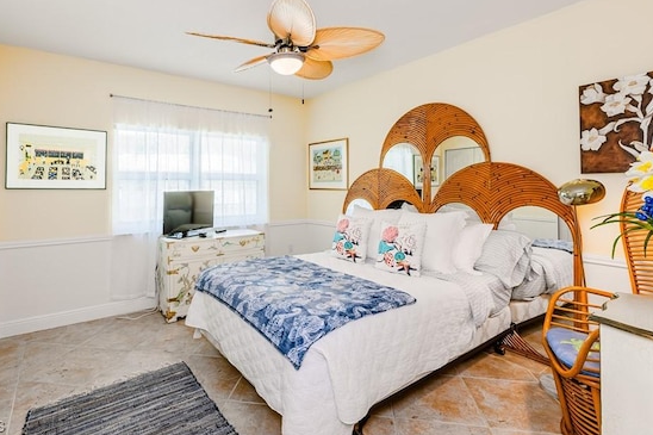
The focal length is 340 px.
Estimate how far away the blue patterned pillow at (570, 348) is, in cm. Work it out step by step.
Endpoints: (546, 340), (600, 358)
Actual span ≈ 30.4 cm
Apparent span = √((600 - 546)² + (358 - 340)²) = 57 px
Depth = focal length × actual span / apparent span = 340 × 30.4 / 57 = 181.3 cm
